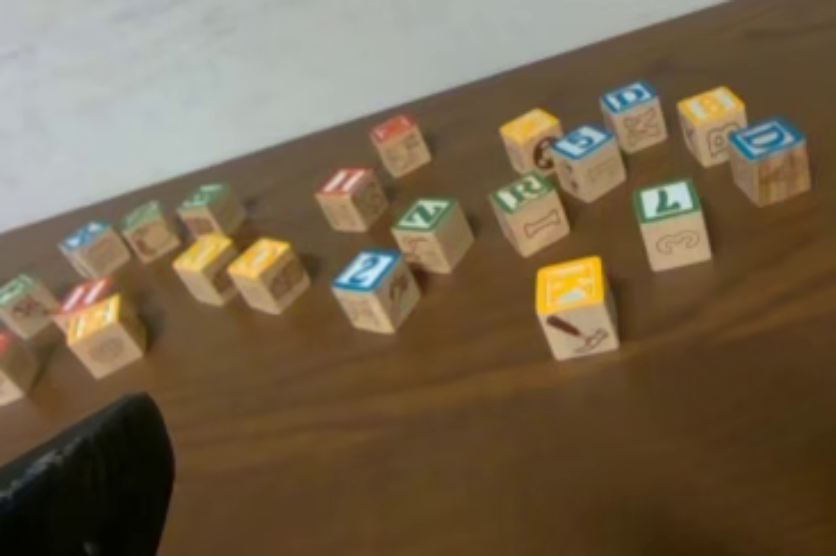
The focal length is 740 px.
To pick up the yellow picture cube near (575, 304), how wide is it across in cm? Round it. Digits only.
3
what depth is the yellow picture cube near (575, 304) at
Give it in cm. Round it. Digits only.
32
